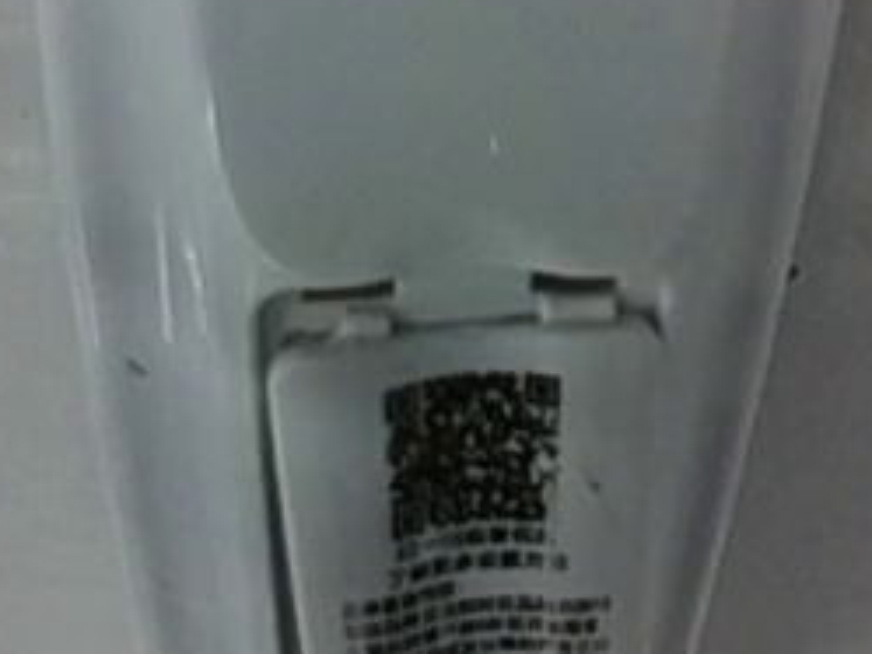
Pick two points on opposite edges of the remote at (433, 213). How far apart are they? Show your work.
Physical span ~ 5.7 cm
Opposite edges: (71, 213), (800, 213)
Span in the image = 800 - 71 = 729 px
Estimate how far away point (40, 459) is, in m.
0.101
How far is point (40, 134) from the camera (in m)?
0.085
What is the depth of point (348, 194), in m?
0.068
